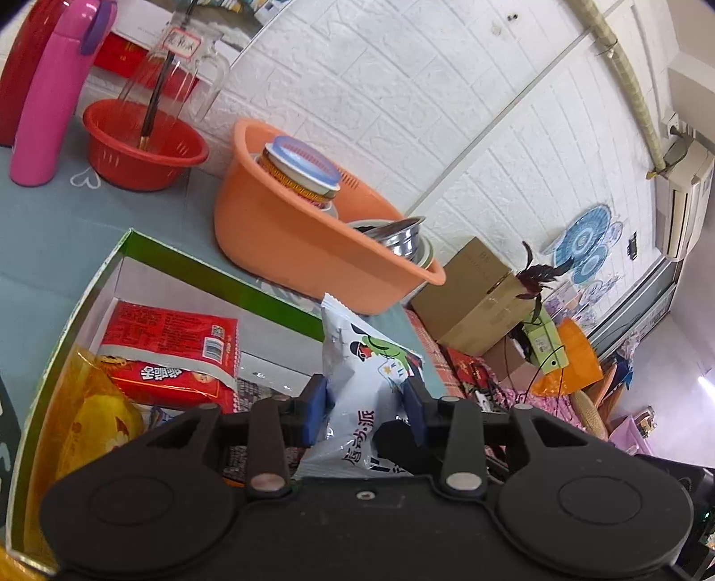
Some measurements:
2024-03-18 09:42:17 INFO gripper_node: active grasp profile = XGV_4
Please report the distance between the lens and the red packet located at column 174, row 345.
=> It's 182 mm away.
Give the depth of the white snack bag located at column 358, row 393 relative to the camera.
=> 139 mm from the camera.
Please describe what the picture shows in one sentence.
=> A black gripper holds a white snack bag over an open box of packaged items on a table, with tubs, flasks and cartons near a white brick-patterned wall.
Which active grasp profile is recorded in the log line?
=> The active grasp profile recorded is XGV_4.
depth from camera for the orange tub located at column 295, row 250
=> Roughly 325 mm from the viewpoint.
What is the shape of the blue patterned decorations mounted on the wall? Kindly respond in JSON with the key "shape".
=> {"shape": "round"}
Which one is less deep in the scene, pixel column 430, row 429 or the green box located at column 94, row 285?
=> Closer: pixel column 430, row 429
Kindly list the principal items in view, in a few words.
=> Snack packets, open box, plastic tubs, flasks, cardboard carton, gripper.
